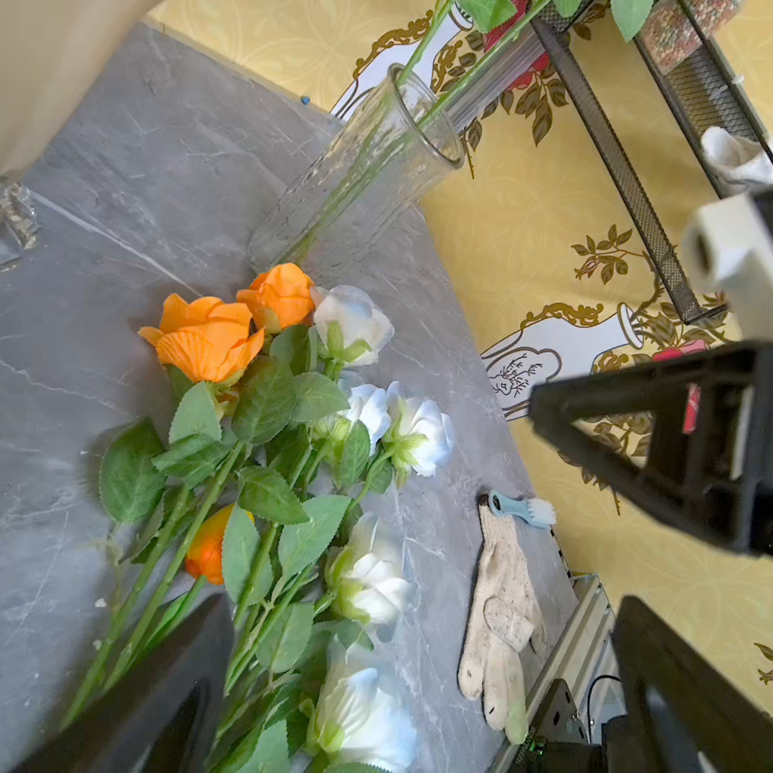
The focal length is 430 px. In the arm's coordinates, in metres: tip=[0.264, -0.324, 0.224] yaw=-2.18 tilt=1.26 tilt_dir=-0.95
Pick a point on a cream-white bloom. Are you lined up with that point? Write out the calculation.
Cream-white bloom: pixel (359, 728)
Where the gripper would land, going straight down: (98, 676)
Gap right in the image ≈ 0.126 m
Gap up in the image ≈ -0.020 m
Image right, in the arm's axes = (cos(yaw), sin(yaw)) = (cos(-2.18), sin(-2.18)) = (-0.572, -0.820)
Image up, in the arm's axes = (-sin(yaw), cos(yaw)) = (0.820, -0.572)
Move = gap right · image right + gap up · image up = 0.126 · (-0.572, -0.820) + (-0.020) · (0.820, -0.572) = (-0.088, -0.092) m
New position = tip + move = (0.264, -0.324) + (-0.088, -0.092) = (0.176, -0.416) m
Distance to move = √((-0.088)² + (-0.092)²) = 0.127 m
Lined up (within 0.02 m)? 0.127 ≥ 0.02, so no
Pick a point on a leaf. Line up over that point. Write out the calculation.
Leaf: pixel (132, 481)
Where the gripper would land, going straight down: (98, 676)
Gap right in the image ≈ -0.019 m (measured in the arm's xy plane; from this camera angle, the point appears right of the landing spot)
Gap up in the image ≈ 0.088 m
Image right, in the arm's axes = (cos(yaw), sin(yaw)) = (cos(-2.18), sin(-2.18)) = (-0.572, -0.820)
Image up, in the arm's axes = (-sin(yaw), cos(yaw)) = (0.820, -0.572)
Move = gap right · image right + gap up · image up = -0.019 · (-0.572, -0.820) + 0.088 · (0.820, -0.572) = (0.083, -0.035) m
New position = tip + move = (0.264, -0.324) + (0.083, -0.035) = (0.347, -0.359) m
Distance to move = √(0.083² + (-0.035)²) = 0.090 m
Already lined up (within 0.02 m)? 0.090 ≥ 0.02, so no
